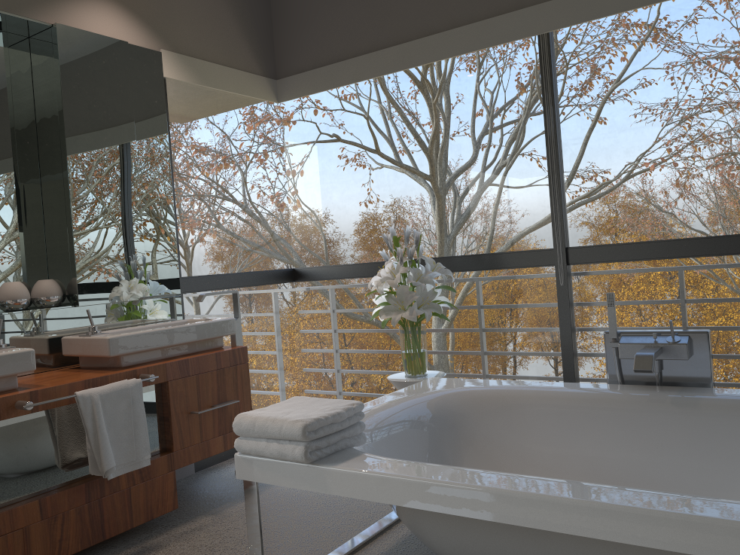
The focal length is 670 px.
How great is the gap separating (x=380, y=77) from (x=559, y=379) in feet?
33.4

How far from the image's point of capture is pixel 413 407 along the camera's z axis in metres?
2.76

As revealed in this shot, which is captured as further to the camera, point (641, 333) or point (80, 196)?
point (80, 196)

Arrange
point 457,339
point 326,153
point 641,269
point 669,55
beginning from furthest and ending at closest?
point 457,339, point 326,153, point 641,269, point 669,55

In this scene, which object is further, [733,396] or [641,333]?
[641,333]

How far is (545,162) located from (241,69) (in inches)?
99.9

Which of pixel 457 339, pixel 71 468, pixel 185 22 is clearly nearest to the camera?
pixel 71 468

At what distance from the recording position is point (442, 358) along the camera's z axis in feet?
53.6

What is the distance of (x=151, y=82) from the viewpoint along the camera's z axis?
355 cm

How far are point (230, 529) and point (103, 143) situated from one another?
192 centimetres

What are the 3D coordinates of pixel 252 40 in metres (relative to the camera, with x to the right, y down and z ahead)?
(-0.75, -1.51, 4.23)

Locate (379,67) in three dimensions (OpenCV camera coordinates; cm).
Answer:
(5, -125, 395)

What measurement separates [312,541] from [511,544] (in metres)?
1.01

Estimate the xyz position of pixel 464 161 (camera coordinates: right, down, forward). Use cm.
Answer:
(83, -101, 583)

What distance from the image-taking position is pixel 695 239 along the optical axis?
10.2ft

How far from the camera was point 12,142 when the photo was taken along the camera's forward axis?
123 inches

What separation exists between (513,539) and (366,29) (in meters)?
3.09

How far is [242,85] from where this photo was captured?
4126 millimetres

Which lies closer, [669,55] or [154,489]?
[154,489]

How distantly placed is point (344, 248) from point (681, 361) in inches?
173

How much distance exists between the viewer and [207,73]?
3886 millimetres

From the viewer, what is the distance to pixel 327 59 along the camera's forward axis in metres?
4.17

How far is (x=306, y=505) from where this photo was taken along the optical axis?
10.0 feet
